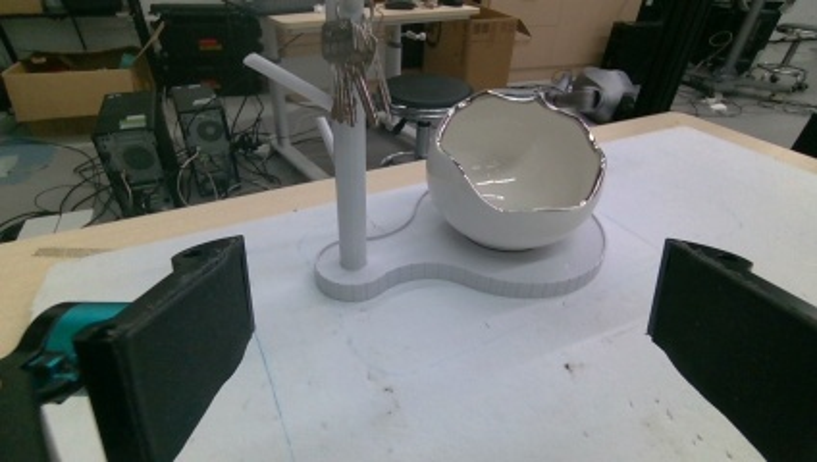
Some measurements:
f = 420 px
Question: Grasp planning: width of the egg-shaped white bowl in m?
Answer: My estimate is 0.130m.

